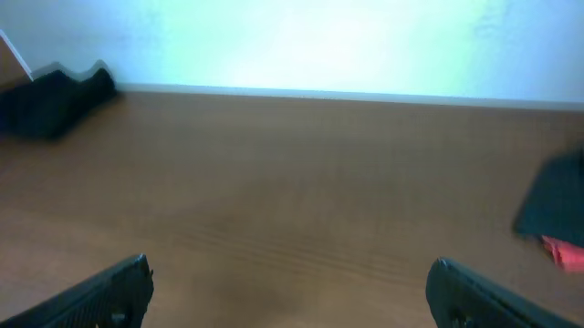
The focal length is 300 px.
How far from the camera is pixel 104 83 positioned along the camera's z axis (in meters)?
0.77

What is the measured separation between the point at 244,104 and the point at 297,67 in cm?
14.8

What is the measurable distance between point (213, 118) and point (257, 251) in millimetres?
370

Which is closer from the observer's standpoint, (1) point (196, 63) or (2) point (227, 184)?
(2) point (227, 184)

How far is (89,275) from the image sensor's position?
14.57 inches

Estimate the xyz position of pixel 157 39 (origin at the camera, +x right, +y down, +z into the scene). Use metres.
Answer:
(-0.311, -0.291, 0.692)

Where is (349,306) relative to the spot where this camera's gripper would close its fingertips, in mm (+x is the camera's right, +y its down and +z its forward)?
(64, 117, 216)

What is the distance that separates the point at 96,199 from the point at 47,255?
0.11m

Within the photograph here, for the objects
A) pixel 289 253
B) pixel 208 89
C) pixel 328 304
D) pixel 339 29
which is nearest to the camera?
pixel 328 304

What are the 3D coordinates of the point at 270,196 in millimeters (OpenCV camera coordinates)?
(-28, 51, 449)

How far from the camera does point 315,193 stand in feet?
1.46

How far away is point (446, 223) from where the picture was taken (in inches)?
14.95

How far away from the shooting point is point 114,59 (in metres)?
0.76

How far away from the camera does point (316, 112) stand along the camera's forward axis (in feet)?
2.06

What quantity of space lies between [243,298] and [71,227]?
300 millimetres

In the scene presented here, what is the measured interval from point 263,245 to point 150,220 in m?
0.18

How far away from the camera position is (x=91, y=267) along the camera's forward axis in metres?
0.38

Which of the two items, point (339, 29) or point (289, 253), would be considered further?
point (339, 29)

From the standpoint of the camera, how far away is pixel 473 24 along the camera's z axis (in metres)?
0.51

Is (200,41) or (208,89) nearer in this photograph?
(200,41)

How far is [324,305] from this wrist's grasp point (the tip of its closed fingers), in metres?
0.25

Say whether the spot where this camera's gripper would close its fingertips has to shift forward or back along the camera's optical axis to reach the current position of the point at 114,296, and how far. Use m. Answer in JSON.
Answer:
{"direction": "back", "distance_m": 0.020}

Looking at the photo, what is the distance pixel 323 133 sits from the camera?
1.854ft

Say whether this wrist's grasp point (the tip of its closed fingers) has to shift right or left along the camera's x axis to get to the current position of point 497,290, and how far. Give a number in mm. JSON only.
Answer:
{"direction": "right", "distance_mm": 49}

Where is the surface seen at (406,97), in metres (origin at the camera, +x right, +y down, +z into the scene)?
(0.246, -0.139, 0.621)

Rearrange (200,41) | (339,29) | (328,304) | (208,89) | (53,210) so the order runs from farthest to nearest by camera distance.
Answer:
(208,89) > (200,41) > (339,29) > (53,210) > (328,304)

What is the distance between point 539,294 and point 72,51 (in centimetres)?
105.7
